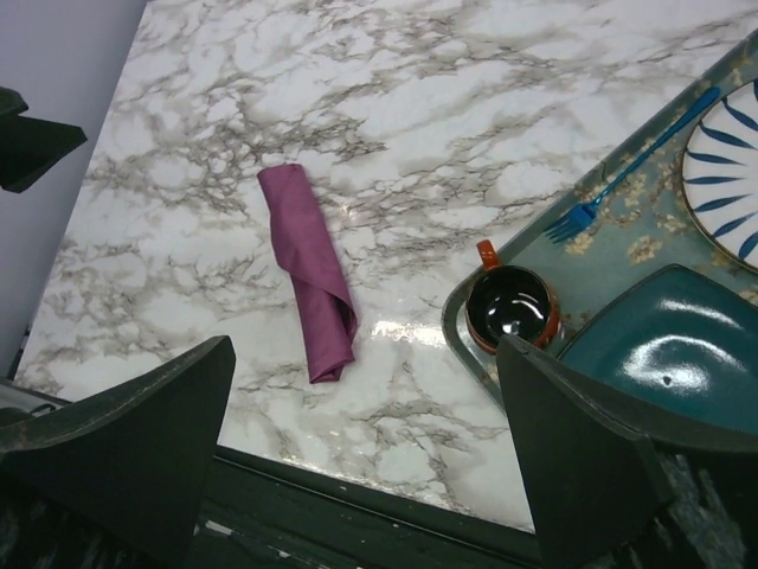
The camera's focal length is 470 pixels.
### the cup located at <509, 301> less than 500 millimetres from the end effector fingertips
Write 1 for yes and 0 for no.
1

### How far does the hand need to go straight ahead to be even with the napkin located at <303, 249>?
It's 29.1 centimetres.

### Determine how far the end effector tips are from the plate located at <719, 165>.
41.7 centimetres away.

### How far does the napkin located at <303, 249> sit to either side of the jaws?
Maybe 8.0 centimetres to the left.

